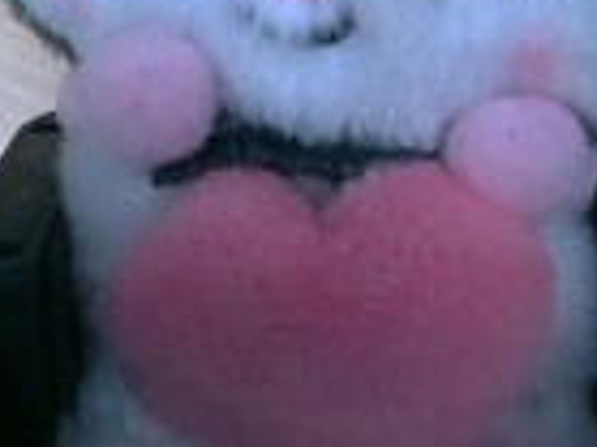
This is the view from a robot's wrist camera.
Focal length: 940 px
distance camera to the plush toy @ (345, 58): 0.075 meters
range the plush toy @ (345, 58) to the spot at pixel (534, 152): 0.017 meters
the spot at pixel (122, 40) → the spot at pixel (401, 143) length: 0.025 meters
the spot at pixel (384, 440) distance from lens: 0.075 meters
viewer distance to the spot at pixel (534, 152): 0.077 meters
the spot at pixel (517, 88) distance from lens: 0.077 meters
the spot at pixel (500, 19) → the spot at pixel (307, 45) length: 0.015 meters
